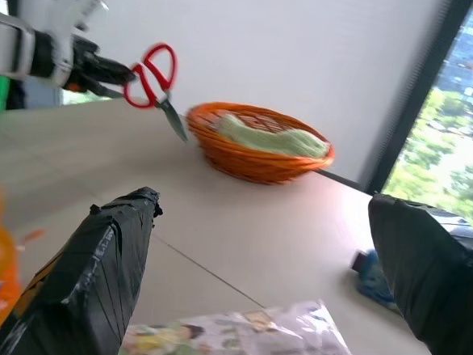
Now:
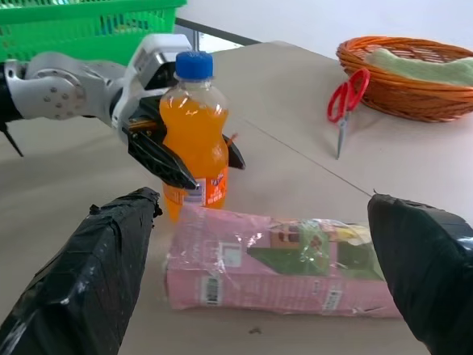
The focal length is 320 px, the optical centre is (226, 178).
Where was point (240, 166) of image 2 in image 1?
hidden
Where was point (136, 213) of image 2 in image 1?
on the gripper
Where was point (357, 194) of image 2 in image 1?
[196, 267]
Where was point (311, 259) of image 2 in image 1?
out of view
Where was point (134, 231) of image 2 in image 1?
on the gripper
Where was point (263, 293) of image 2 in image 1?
out of view
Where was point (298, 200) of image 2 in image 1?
hidden
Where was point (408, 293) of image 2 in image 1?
on the gripper
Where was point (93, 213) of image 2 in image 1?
on the gripper
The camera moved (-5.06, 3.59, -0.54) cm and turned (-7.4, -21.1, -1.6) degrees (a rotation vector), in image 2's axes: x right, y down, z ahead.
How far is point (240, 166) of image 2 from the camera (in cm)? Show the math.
Same point in image 1: hidden, so can't triangulate
Depth by eye ≈ 33.3 cm
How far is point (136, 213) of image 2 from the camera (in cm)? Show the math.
Same point in image 1: it moves with the camera, so can't triangulate
Depth by eye ≈ 8.5 cm
